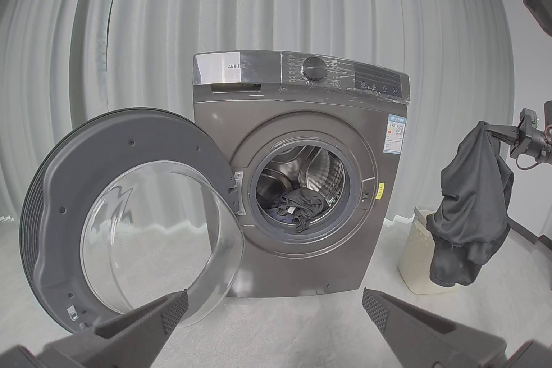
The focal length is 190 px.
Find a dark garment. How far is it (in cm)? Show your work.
Location: (304, 204)
Edges: (287, 192), (313, 217)
Span in the image = sqrt((313 - 287)^2 + (217 - 192)^2) = 36 px
Physical span ≈ 13.7 cm
Depth = focal length * physical span / span in the image = 190 * 13.7 / 36 = 72.3 cm
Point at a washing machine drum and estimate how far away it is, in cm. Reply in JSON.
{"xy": [102, 202], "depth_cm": 19.5}
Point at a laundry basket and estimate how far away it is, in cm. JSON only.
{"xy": [416, 257], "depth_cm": 69.6}
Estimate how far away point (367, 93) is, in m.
0.411
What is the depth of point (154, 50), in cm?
72.4
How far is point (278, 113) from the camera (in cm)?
43.8
